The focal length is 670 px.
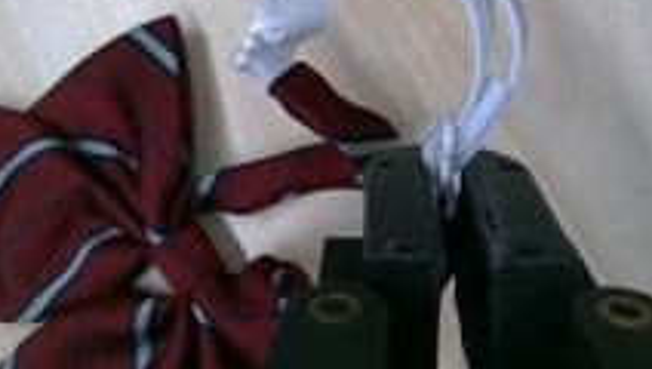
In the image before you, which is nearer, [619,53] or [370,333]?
[370,333]

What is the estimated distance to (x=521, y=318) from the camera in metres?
0.074

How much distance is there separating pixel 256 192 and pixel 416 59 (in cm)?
5.7

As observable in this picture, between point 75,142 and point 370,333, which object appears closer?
point 370,333

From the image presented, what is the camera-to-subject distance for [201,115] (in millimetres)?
196

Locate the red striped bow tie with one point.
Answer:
(84, 275)

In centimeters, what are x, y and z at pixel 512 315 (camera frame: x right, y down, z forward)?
(2.1, 1.5, 7.4)

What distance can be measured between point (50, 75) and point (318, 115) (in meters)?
0.086

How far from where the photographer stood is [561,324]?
72 millimetres

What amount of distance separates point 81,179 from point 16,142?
0.077 ft

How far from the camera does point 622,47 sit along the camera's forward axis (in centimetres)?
17.5

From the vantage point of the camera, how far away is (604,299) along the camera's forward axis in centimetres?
7.0

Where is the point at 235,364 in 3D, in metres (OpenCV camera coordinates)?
(-0.024, 0.048, 0.184)

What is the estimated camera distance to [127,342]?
189 mm

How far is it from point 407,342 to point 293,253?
0.117 meters

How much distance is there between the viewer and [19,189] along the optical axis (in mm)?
190

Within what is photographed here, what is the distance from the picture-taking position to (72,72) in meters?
0.192
